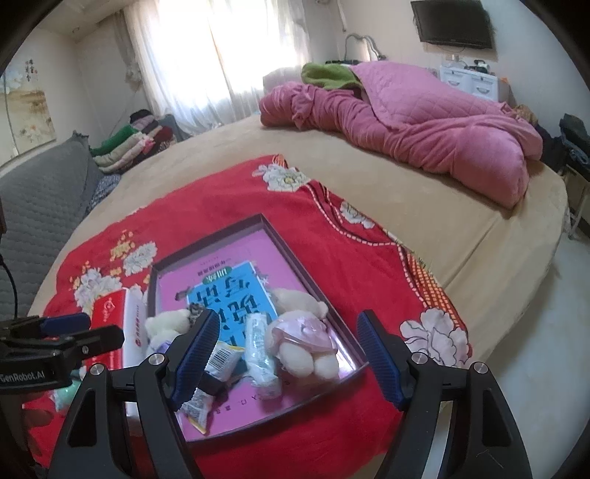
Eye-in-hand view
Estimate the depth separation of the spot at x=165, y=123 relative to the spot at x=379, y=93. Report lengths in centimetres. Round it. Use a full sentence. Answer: The depth of the spot at x=165, y=123 minus the depth of the spot at x=379, y=93 comes out to 138 cm.
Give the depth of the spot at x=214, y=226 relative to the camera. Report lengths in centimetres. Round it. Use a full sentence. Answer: The distance between the lens and the spot at x=214, y=226 is 46 cm.
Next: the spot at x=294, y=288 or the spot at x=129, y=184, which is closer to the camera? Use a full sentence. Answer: Depth-wise, of the spot at x=294, y=288 and the spot at x=129, y=184, the nearer is the spot at x=294, y=288.
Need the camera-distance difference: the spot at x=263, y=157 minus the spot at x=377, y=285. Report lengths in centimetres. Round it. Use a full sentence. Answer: The depth of the spot at x=263, y=157 minus the depth of the spot at x=377, y=285 comes out to 40 cm.
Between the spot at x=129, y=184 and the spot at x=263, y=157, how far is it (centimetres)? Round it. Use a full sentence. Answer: The distance from the spot at x=263, y=157 to the spot at x=129, y=184 is 92 cm.
